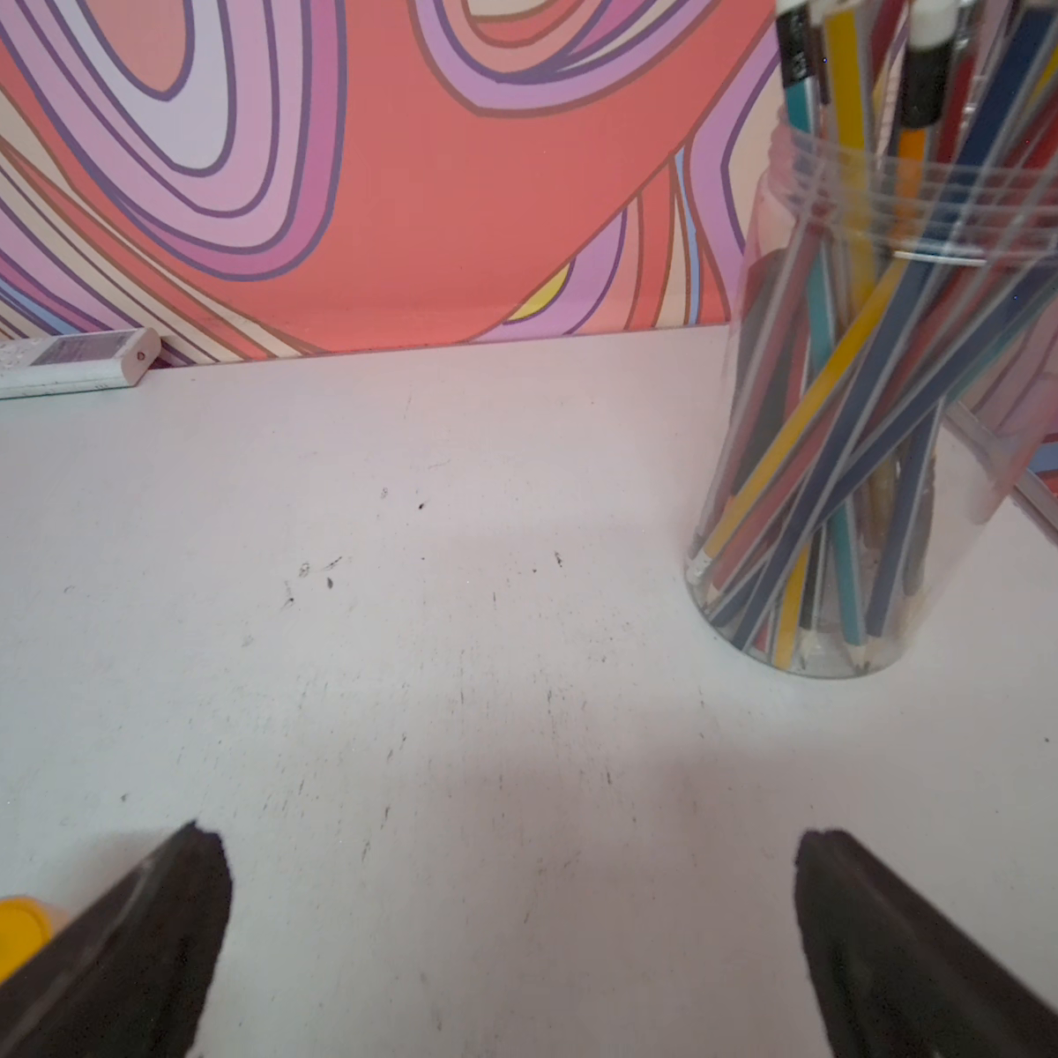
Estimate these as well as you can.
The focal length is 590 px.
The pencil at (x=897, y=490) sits 16.0 cm from the camera.
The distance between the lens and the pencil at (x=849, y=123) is 11.4 cm.
